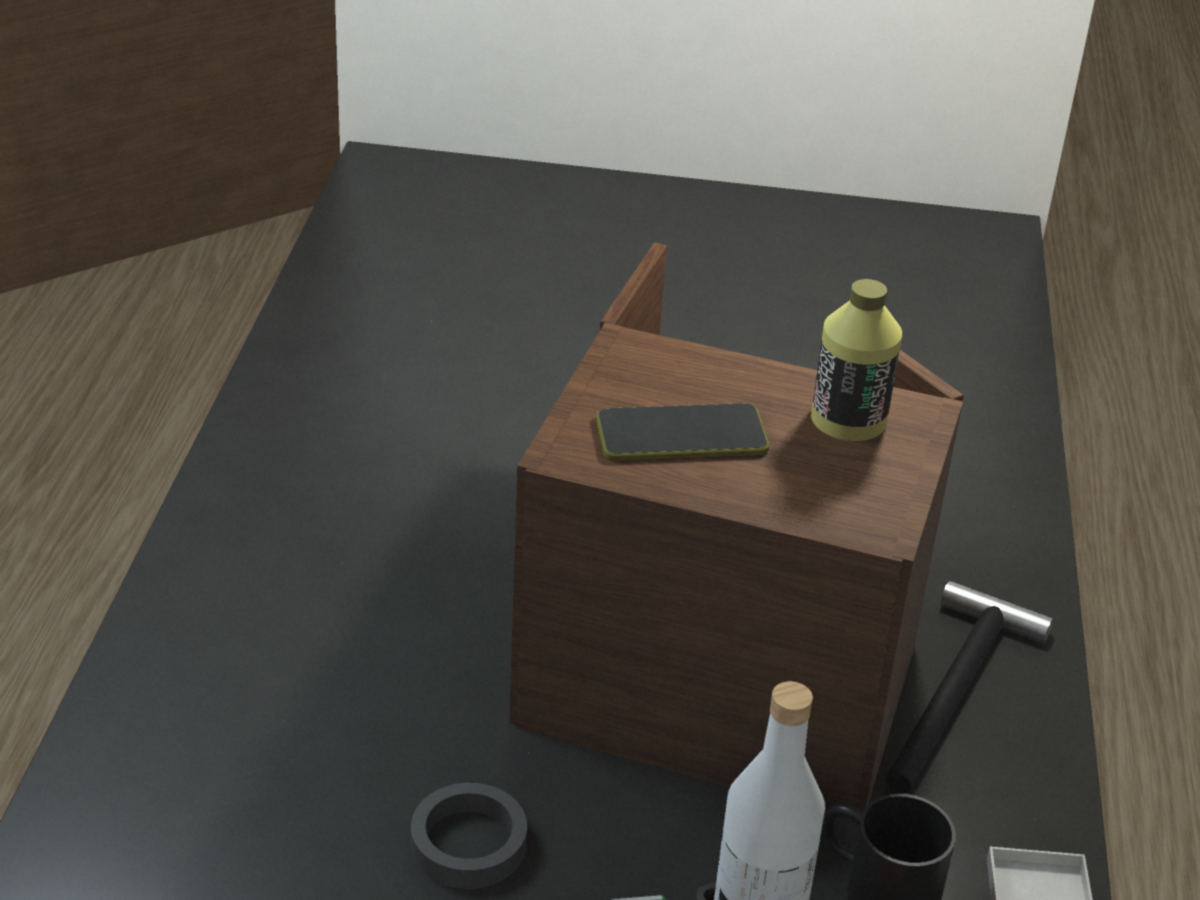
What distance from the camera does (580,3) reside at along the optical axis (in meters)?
2.567

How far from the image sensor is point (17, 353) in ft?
12.068

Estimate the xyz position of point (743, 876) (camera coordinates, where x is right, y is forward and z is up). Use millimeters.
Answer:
(112, 1516, -334)

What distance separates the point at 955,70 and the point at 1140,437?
1310 mm

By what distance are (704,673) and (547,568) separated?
0.548 ft

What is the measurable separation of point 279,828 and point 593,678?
0.308m

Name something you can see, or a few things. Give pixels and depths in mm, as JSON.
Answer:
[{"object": "bottle", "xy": [857, 366], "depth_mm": 1650}]

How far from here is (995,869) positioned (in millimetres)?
1707

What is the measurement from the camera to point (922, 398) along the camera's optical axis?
5.758ft

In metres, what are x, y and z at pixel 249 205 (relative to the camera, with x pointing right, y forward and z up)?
(-0.739, 4.081, 0.516)

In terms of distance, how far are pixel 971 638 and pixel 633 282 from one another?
0.486 m

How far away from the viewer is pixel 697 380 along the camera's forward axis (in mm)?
1760

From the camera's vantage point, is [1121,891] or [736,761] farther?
[1121,891]

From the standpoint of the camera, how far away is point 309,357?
2297 mm

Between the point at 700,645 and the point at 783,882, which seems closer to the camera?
the point at 783,882

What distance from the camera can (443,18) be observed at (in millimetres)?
2606

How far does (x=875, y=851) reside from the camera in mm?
1606

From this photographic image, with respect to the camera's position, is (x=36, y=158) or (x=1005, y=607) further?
(x=36, y=158)
